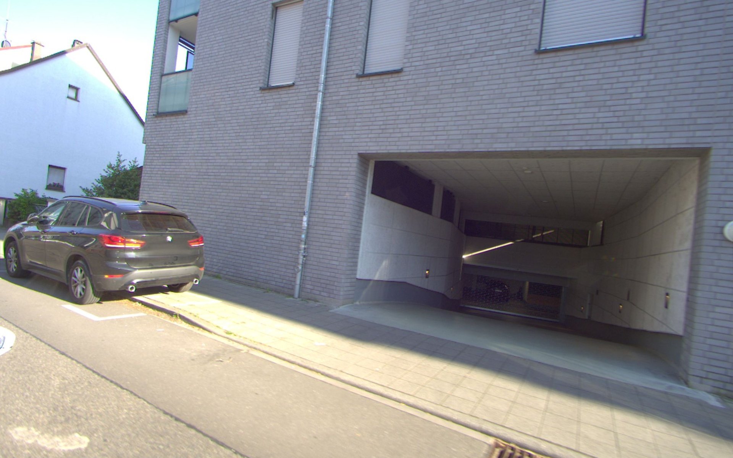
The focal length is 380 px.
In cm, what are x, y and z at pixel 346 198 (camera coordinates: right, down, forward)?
(-45, -79, 760)

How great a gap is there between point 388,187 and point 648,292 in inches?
243

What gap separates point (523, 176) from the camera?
371 inches

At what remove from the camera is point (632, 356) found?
21.0 ft

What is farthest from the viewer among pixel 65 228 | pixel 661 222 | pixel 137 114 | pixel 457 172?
pixel 137 114

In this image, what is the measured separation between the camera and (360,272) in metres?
8.03

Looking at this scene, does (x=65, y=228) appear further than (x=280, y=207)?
No

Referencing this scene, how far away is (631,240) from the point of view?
11236mm

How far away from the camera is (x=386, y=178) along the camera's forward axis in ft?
28.9

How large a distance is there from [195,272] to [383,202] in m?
4.22

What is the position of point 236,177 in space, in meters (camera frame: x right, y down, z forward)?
(-3.20, -1.45, 9.17)

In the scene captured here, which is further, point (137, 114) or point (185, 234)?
point (137, 114)

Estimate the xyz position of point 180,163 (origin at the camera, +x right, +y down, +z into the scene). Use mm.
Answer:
(-5133, -1984, 10306)

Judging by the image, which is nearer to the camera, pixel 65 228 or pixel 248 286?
pixel 65 228

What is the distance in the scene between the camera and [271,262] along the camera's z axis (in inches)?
331

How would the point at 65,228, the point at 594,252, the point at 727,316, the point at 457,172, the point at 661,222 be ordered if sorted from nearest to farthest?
the point at 727,316, the point at 65,228, the point at 661,222, the point at 457,172, the point at 594,252

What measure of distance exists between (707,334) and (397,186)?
631 centimetres

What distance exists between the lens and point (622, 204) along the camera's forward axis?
11.6 m

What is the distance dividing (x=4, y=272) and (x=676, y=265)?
12.3m

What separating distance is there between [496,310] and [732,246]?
1885 centimetres

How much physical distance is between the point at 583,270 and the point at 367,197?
1461 cm

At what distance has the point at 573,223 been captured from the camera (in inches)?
679

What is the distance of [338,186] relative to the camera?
766 cm
